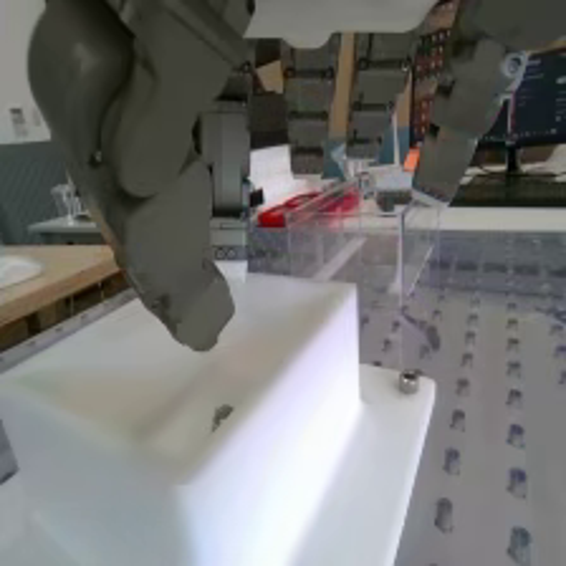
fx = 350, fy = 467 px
Q1. Give me the range from the camera to point (367, 466). Give it in centimeters.
A1. 15.2 centimeters

Q2. At which pixel can you see a bolt, and how far away, in centimeters?
A2. (408, 382), 18.6 centimeters

Q3. Where in the image can you see a white container?
A3. (296, 405)

Q4. How far from the camera would you say point (536, 74) is in centimeters?
A4. 84.4 centimeters

